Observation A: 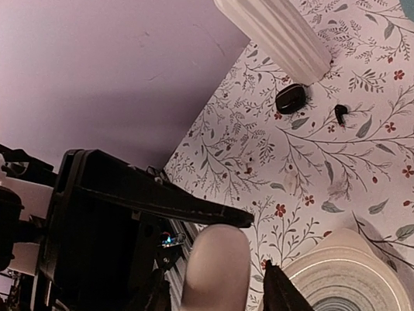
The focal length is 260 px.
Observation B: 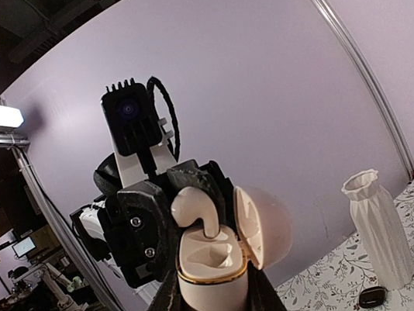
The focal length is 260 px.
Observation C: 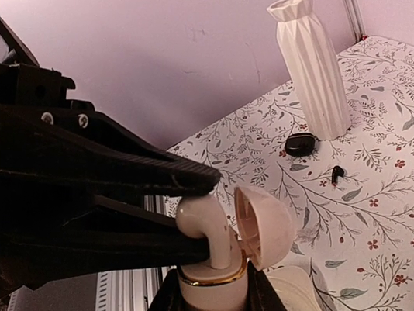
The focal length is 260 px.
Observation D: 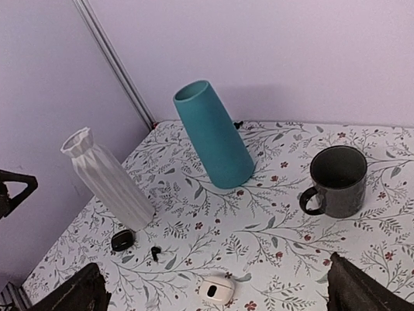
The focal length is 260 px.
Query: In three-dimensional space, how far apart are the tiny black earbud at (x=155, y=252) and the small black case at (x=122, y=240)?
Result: around 85mm
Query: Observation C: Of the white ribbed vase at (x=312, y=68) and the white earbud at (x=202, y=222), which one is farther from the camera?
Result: the white ribbed vase
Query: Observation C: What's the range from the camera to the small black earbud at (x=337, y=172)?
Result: around 365mm
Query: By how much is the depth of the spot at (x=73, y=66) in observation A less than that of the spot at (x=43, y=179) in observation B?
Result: 163mm
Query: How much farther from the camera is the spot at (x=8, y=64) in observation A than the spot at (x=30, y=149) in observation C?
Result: 396mm
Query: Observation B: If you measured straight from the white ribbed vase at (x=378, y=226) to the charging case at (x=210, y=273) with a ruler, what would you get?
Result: around 411mm
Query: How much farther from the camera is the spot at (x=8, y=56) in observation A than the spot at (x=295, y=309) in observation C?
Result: 204mm
